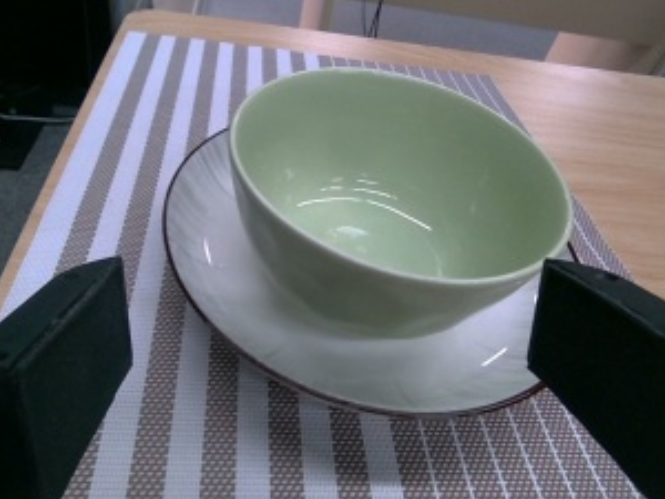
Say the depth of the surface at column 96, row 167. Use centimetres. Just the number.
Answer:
24.6
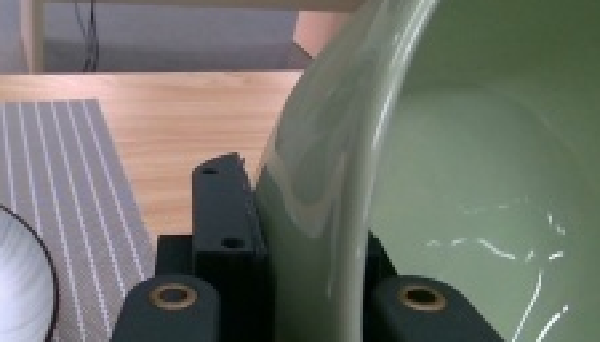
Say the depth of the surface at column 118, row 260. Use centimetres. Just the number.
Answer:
32.0
